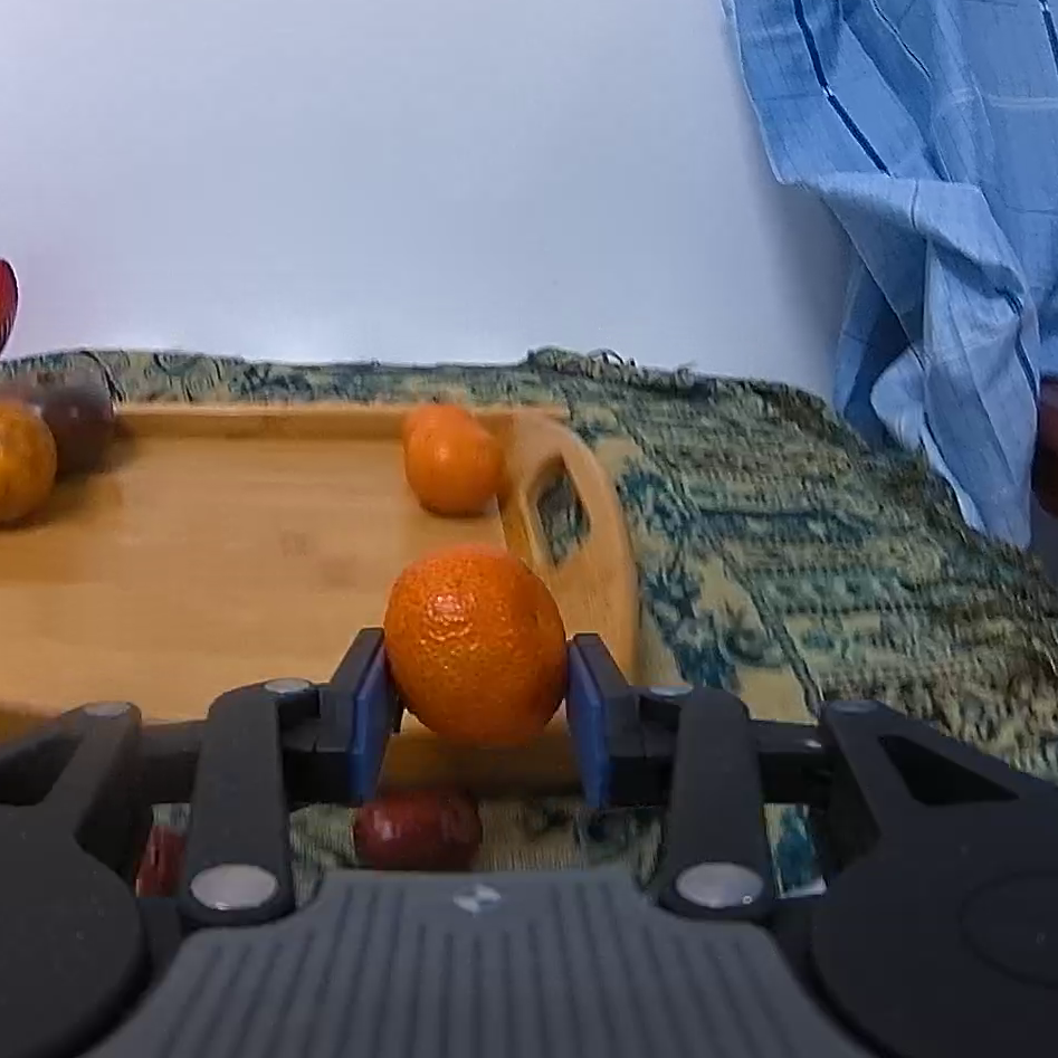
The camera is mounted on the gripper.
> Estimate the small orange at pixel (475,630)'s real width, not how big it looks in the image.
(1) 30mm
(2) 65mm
(1) 30mm
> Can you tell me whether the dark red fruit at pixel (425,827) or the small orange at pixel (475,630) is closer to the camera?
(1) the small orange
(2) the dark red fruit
(1) the small orange
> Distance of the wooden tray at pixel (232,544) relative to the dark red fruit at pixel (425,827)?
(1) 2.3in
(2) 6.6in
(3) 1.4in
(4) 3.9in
(2) 6.6in
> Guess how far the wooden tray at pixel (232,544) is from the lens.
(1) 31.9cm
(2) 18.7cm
(1) 31.9cm
